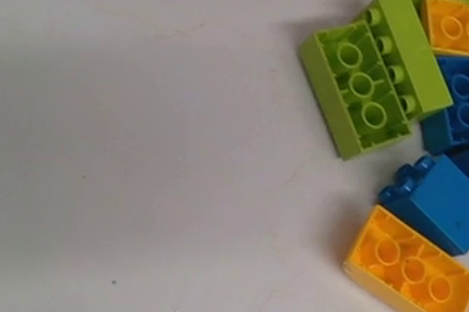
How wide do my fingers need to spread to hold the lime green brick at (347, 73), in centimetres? 3.7 centimetres, roughly.
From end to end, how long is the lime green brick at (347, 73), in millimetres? It comes to about 62 millimetres.
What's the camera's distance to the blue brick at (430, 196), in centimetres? About 27.2 centimetres.
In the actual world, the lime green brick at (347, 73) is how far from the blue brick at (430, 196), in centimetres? Somewhere around 7.3 centimetres.
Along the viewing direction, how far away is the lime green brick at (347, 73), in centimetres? The camera is 29.3 centimetres from the lime green brick at (347, 73).
